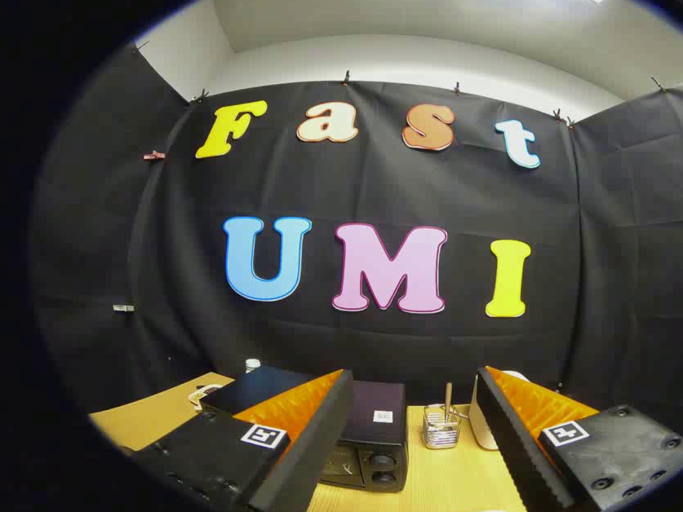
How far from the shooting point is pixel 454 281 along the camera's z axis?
0.81 metres

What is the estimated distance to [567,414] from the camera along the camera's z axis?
55 millimetres

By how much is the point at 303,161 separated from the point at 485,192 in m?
0.68

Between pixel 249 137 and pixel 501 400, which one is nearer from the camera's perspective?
pixel 501 400

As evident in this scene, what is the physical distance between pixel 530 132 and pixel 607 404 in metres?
1.39

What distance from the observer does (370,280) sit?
2.768 ft

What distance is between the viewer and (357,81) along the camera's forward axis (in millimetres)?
965

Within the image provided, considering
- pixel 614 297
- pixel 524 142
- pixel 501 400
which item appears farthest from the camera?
pixel 524 142

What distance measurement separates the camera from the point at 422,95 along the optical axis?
920mm

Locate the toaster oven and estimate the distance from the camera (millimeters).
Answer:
(371, 437), 278 millimeters

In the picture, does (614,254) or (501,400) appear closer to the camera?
(501,400)

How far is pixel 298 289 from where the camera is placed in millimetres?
870

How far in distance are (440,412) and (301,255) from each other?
669 millimetres

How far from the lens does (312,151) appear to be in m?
0.93

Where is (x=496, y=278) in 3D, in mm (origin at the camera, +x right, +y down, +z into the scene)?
(516, 88, 788)

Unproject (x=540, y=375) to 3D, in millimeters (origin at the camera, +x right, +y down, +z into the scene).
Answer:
(719, 542, 711)

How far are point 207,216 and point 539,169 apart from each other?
4.421ft

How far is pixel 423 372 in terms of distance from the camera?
777mm
